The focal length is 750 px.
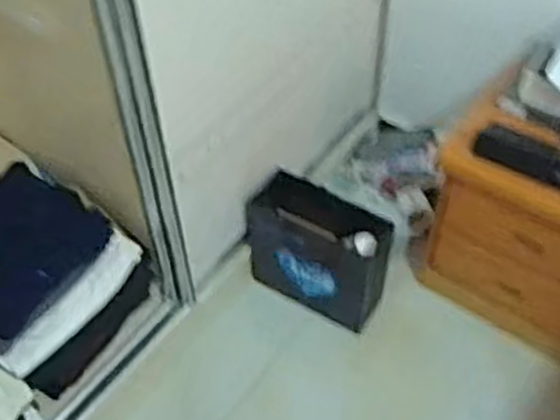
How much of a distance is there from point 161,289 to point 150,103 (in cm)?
63.6

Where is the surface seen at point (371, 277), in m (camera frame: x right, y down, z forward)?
(0.217, 0.164, 1.780)

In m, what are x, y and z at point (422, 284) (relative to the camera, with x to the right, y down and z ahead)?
(0.380, 0.202, 1.987)

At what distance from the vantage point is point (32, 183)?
65.19 inches

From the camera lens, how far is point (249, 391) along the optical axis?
1.904 m

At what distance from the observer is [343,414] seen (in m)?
1.909

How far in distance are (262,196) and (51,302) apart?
574 mm

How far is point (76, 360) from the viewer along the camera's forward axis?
1716 mm

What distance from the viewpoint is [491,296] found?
6.075ft

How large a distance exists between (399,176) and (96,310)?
98.7cm

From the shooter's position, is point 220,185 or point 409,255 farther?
point 409,255

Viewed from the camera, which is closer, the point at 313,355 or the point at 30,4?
the point at 30,4

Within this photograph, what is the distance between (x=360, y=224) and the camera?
1.755 meters

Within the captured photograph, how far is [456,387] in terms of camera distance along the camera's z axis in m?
1.877

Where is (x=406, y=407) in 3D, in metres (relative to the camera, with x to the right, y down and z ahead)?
(0.326, 0.510, 1.895)

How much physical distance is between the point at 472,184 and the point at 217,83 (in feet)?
2.030

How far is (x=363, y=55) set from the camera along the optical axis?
205.2 centimetres

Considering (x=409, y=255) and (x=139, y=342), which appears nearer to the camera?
(x=139, y=342)

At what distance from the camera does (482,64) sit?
2053 mm

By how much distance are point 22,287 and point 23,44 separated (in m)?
0.610

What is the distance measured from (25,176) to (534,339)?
1266 millimetres
